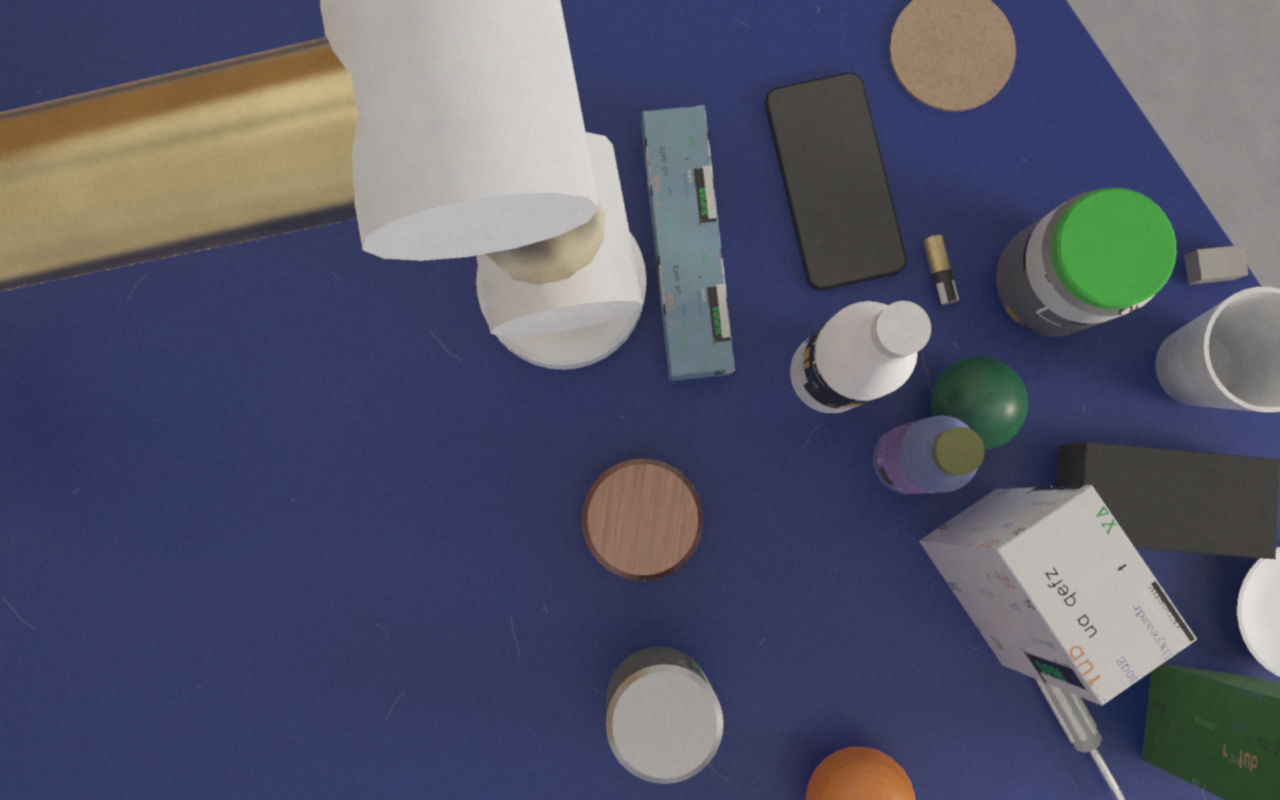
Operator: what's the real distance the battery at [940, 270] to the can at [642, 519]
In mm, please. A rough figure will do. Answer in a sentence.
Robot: The direct distance between the battery at [940, 270] and the can at [642, 519] works out to 284 millimetres.
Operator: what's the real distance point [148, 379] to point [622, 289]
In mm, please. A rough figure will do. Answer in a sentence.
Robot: The direct distance between point [148, 379] and point [622, 289] works out to 398 millimetres.
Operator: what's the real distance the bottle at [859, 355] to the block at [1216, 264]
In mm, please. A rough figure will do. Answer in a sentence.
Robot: The direct distance between the bottle at [859, 355] and the block at [1216, 264] works out to 342 millimetres.
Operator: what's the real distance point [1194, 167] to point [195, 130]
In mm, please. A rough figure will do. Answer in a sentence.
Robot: The direct distance between point [1194, 167] and point [195, 130] works out to 1223 millimetres.
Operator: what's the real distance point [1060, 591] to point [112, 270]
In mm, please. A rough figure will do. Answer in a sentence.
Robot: The direct distance between point [1060, 591] and point [112, 270] works out to 687 millimetres.
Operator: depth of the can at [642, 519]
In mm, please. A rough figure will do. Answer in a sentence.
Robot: The z-distance from the camera to the can at [642, 519] is 878 millimetres.
